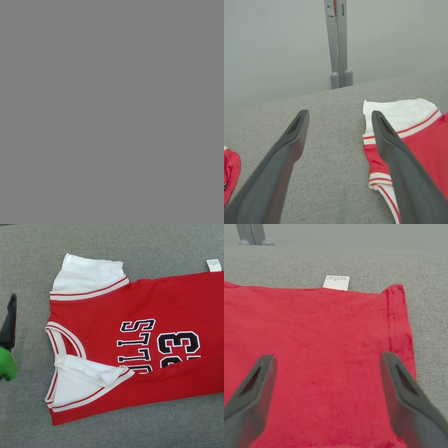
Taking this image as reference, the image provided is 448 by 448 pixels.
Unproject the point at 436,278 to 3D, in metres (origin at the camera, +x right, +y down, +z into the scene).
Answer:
(0.115, -0.066, 0.309)

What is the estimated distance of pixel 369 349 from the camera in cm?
21.4

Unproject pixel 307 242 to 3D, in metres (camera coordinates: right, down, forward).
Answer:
(-0.078, -0.252, 0.708)

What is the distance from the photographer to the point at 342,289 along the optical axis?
277 mm

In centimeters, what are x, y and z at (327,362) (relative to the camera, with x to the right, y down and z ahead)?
(-0.7, 2.1, 20.4)

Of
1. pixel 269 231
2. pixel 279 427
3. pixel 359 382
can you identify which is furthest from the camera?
pixel 269 231

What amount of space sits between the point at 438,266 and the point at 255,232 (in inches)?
21.25

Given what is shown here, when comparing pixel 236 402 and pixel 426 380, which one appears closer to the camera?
pixel 236 402

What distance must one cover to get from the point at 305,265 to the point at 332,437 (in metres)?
0.23

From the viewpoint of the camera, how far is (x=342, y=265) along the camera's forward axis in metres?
0.33

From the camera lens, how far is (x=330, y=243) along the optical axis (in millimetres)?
706

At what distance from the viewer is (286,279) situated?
0.987 feet

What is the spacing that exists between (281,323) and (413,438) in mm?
183

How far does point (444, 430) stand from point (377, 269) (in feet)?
0.89

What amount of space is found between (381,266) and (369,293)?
0.07 metres

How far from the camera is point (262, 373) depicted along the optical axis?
0.09 meters

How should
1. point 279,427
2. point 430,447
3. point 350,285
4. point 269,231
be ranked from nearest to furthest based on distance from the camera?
point 430,447, point 279,427, point 350,285, point 269,231

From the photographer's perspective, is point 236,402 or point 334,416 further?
point 334,416

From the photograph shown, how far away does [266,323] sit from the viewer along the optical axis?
0.24 m

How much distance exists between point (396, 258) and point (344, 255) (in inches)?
2.68

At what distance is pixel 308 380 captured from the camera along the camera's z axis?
0.19m

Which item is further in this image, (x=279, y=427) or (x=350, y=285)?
(x=350, y=285)

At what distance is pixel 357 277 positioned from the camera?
0.31 m
